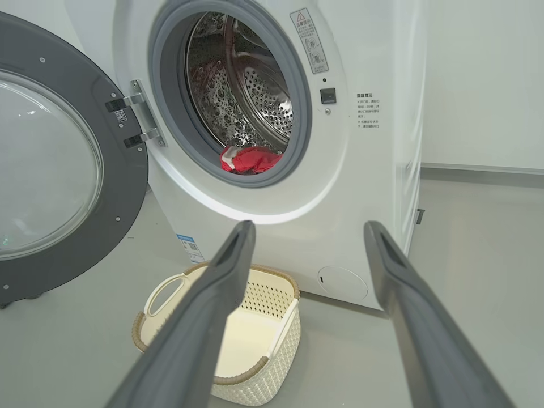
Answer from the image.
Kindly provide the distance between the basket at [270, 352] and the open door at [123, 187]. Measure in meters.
~0.396 meters
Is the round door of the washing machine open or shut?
The washing machine's round door is open.
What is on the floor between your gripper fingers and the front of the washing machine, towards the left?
a woven-look plastic basket
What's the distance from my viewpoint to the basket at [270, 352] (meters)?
The camera is 0.395 meters from the basket at [270, 352].
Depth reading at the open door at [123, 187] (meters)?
0.545 meters, roughly.
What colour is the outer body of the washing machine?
The washing machine's body is white.
